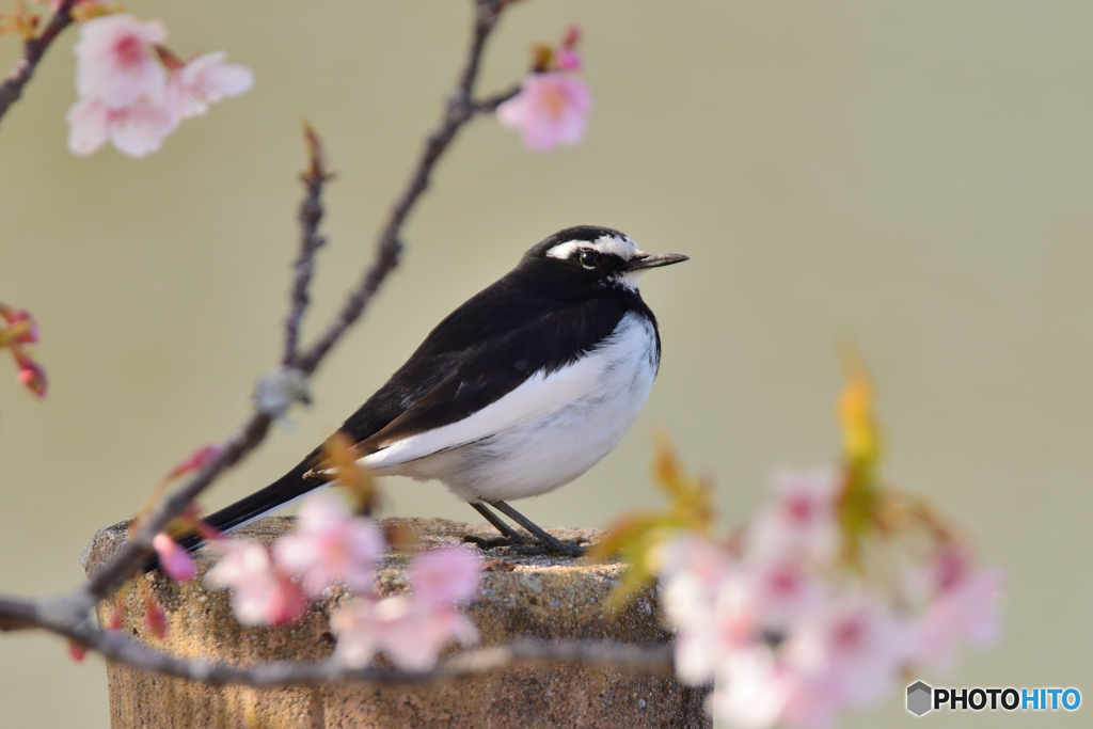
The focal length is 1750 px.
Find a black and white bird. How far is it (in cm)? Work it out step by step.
Location: (509, 387)
Edges: (186, 544), (684, 256)
Span in pixels = sqrt((684 - 186)^2 + (544 - 256)^2) = 575 px
Real span: about 16.5 cm
Depth = focal length * real span / span in pixels = 1750 * 16.5 / 575 = 50.2 cm
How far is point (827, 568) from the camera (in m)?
0.269
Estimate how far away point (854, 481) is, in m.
0.275
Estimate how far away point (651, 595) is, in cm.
44.7
